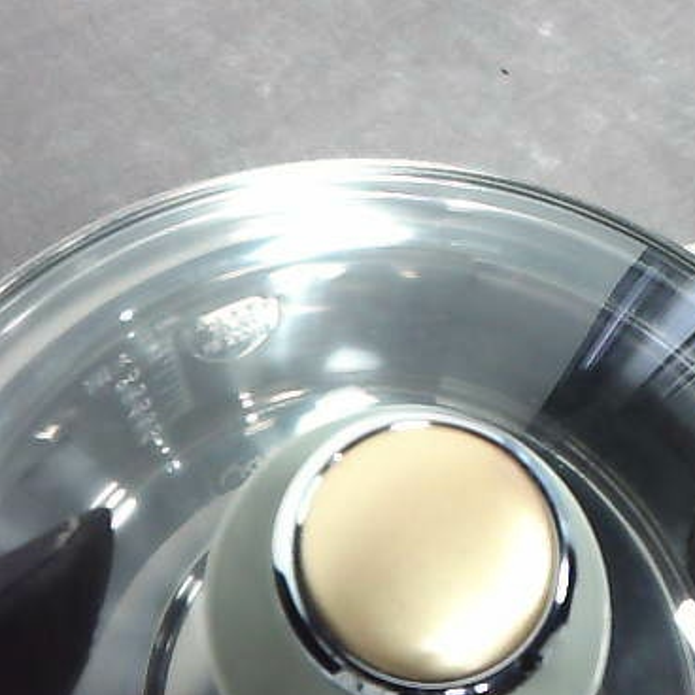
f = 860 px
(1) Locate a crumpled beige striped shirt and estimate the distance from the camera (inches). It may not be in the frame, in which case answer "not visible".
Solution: not visible
(2) Where in the image do you see the knob, and how far from the camera (in inches)? It may not be in the frame, in which case answer "not visible".
Solution: (x=427, y=610), 5 inches
